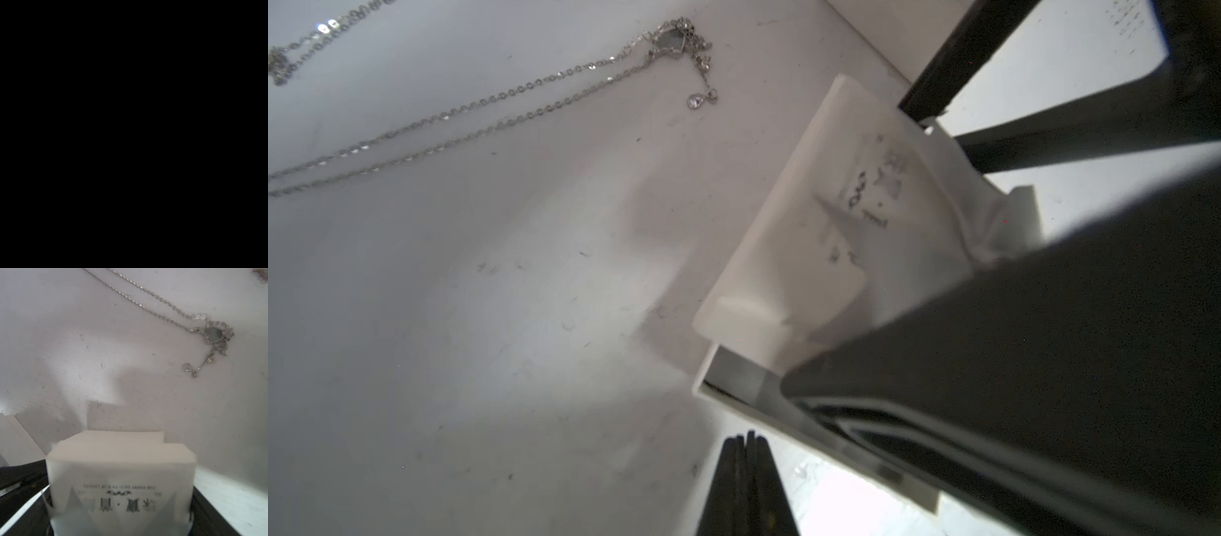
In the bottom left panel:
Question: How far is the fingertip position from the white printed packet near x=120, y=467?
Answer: Estimated at 3.1 cm.

